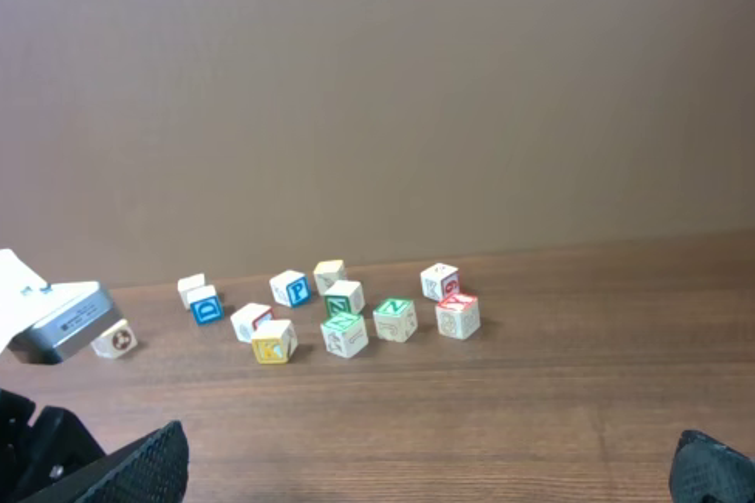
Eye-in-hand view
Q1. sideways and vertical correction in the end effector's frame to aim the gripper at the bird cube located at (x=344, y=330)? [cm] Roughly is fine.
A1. left: 8 cm and down: 17 cm

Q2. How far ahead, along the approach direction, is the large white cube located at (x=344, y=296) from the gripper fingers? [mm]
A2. 387 mm

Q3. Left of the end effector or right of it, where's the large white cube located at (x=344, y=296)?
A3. left

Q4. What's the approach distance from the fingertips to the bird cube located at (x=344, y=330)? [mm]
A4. 321 mm

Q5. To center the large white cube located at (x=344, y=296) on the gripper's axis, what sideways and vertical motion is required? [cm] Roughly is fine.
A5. left: 9 cm and down: 17 cm

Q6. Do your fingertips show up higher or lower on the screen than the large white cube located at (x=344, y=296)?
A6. lower

